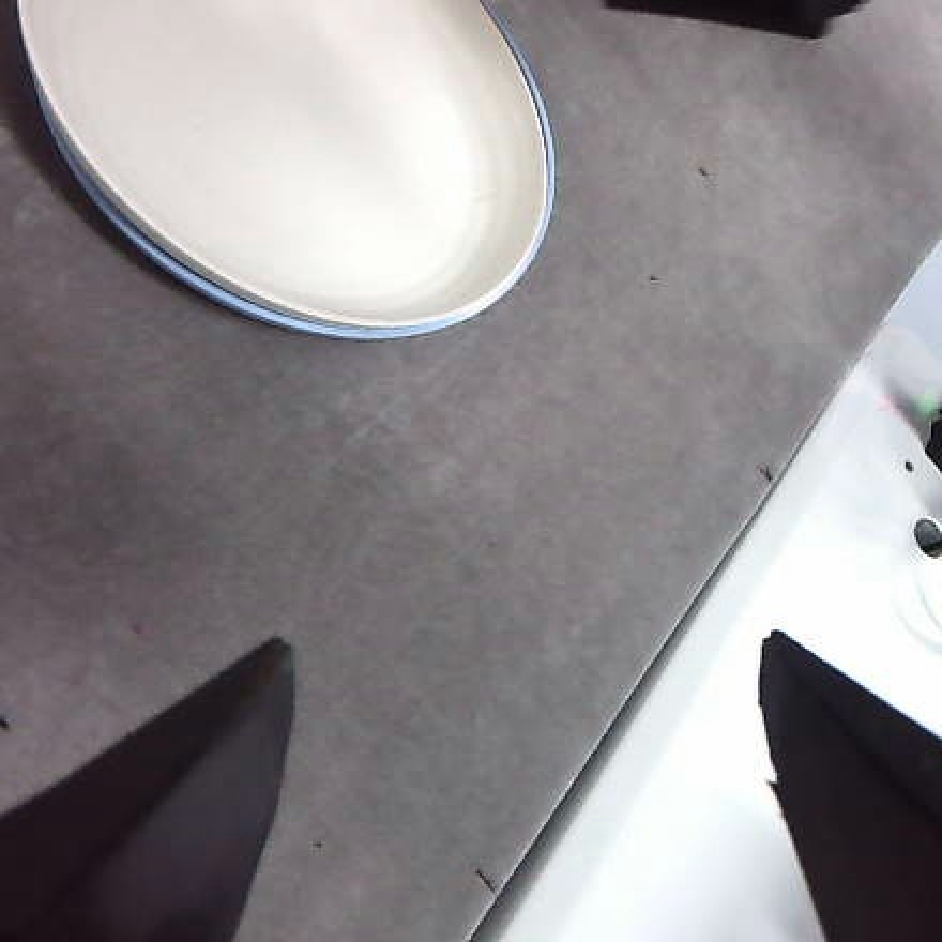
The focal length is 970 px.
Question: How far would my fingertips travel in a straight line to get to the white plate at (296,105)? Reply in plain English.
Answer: 317 millimetres from the fingertips.

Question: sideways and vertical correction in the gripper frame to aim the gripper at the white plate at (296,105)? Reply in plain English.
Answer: Shift 93 millimetres to the left and 56 millimetres up.

